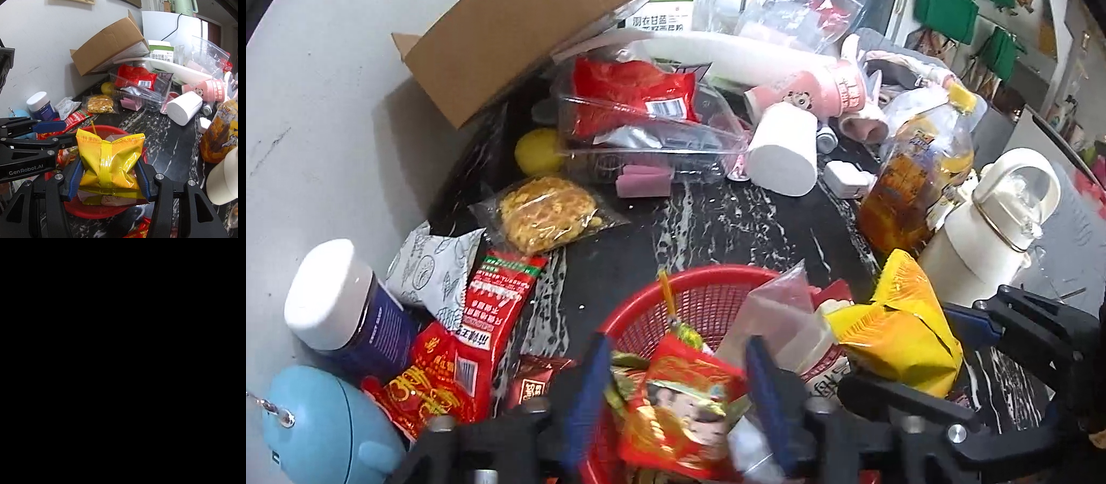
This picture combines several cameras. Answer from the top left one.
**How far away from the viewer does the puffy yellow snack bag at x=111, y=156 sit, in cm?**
8.8

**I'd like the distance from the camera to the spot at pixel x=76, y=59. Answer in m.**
0.317

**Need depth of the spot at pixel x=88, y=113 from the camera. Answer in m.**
0.345

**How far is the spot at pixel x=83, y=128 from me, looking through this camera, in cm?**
22.7

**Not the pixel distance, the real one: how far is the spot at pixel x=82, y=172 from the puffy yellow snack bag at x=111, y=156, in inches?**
1.3

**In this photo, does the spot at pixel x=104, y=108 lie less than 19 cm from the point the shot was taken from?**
No.

